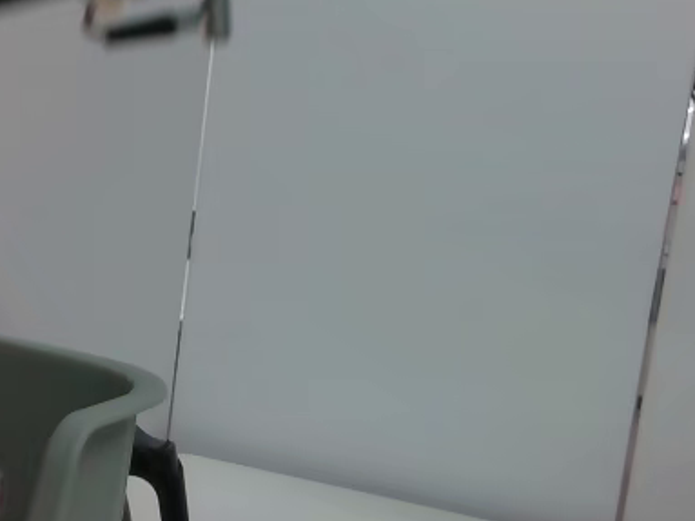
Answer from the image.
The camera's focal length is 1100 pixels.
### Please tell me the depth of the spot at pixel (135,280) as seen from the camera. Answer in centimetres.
86.2

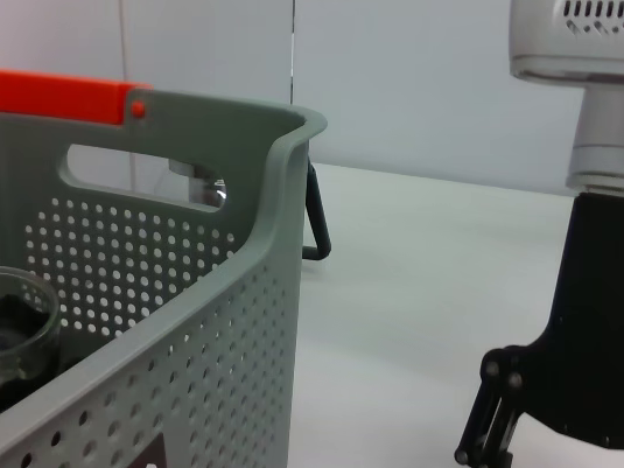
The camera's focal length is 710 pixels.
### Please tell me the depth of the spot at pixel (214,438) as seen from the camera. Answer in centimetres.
27.4

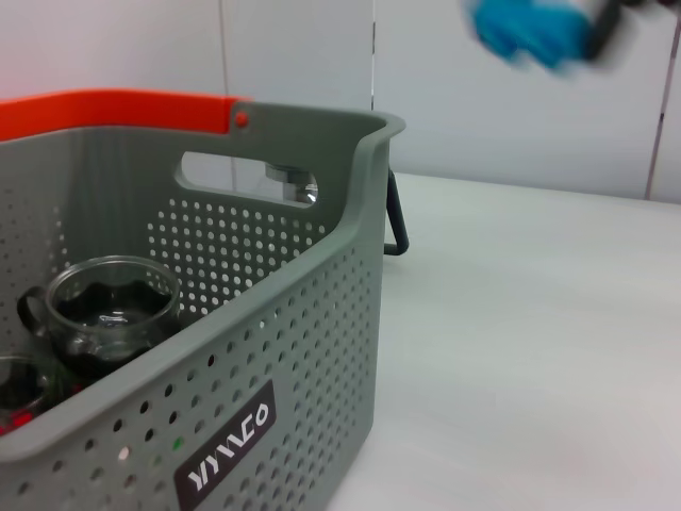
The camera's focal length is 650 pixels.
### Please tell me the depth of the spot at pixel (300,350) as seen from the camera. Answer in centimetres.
28.0

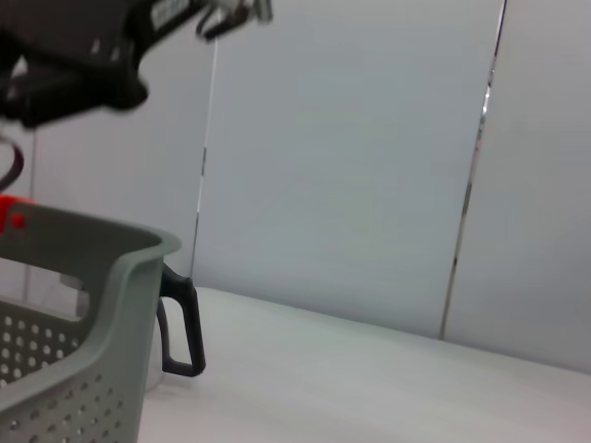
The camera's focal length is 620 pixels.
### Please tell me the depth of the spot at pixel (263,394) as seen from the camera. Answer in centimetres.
60.5

